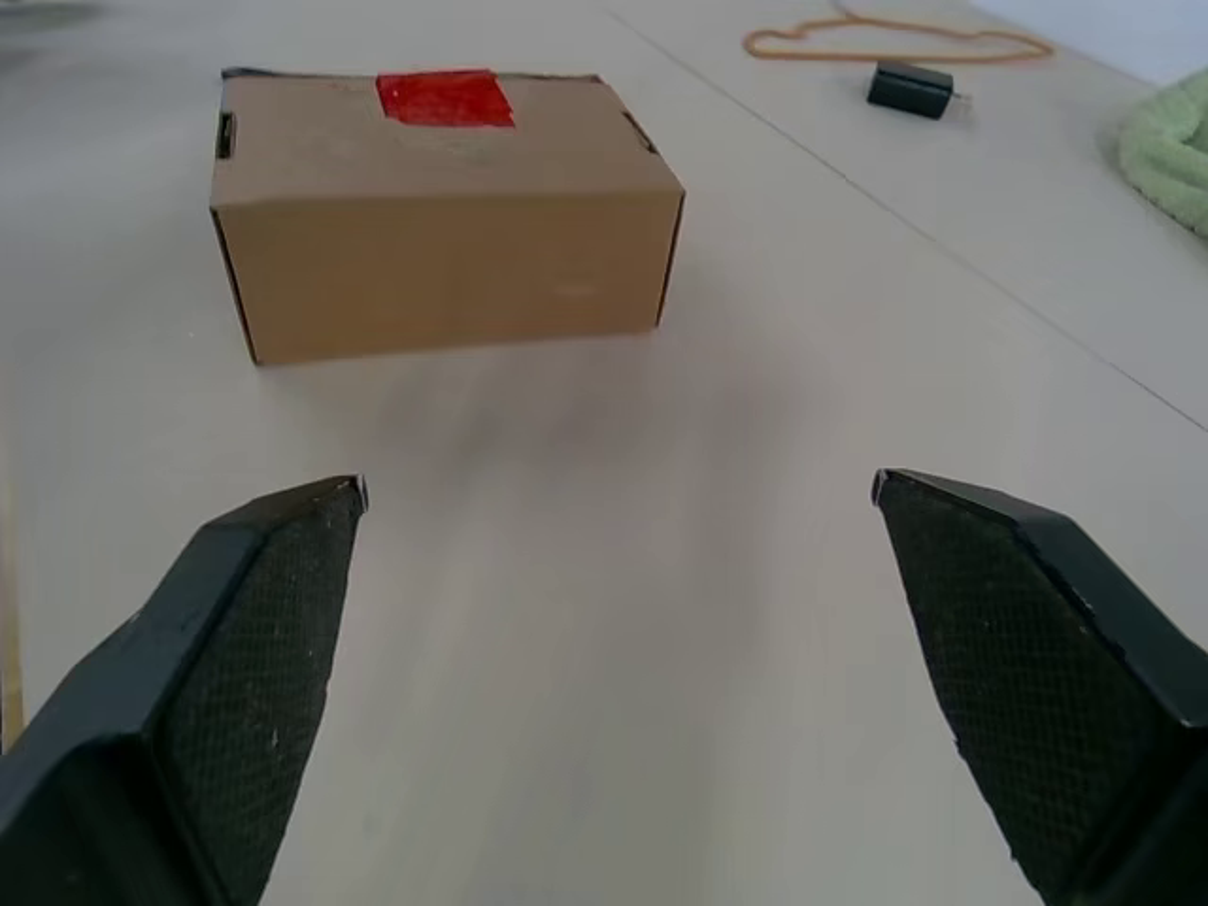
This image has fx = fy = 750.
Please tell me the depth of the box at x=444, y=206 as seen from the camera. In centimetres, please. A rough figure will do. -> It's about 23 centimetres away.
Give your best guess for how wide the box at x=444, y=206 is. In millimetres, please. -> My estimate is 149 millimetres.
